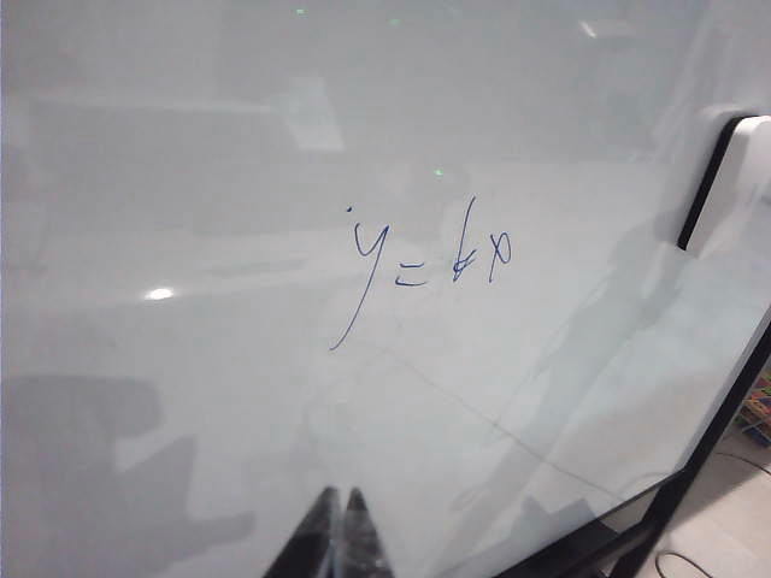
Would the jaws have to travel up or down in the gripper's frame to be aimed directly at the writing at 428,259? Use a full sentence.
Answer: In the end effector's frame, pointing straight at the writing at 428,259 requires the gripper to move down.
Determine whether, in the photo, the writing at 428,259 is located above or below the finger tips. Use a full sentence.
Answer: In the photo, the writing at 428,259 is above the finger tips.
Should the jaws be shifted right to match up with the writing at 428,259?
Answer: Yes.
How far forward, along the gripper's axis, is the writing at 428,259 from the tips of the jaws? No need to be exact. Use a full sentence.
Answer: Moving straight along its axis, the tool tip reaches the level of the writing at 428,259 after 22 centimetres.
